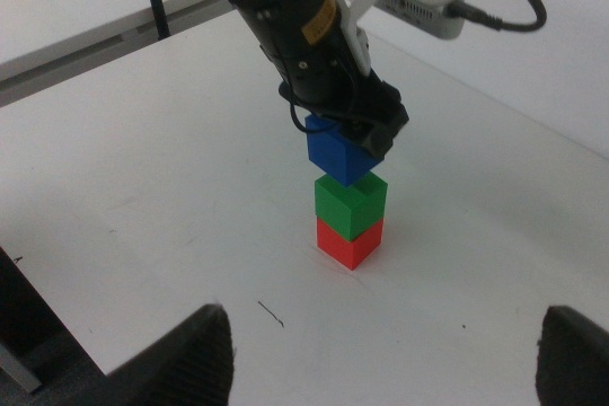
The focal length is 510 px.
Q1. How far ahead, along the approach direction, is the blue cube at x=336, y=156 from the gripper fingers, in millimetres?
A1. 316

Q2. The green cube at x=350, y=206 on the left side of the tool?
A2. yes

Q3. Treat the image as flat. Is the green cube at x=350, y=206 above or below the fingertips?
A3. above

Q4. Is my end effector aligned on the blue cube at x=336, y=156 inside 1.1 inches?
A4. no

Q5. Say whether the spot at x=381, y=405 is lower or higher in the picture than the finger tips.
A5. lower

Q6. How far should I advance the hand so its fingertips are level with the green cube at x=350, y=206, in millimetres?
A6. 339

